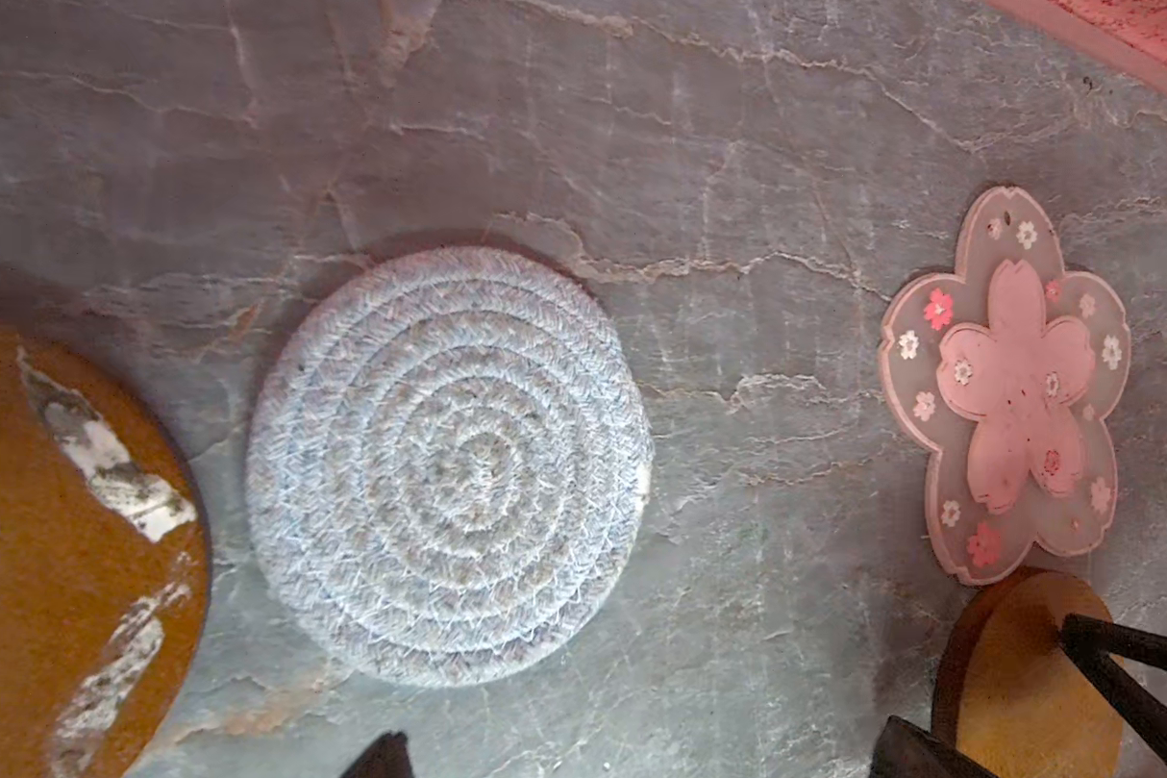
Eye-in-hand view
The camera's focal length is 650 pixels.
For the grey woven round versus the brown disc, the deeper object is the brown disc.
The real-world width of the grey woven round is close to 0.104 meters.
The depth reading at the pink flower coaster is 0.272 meters.
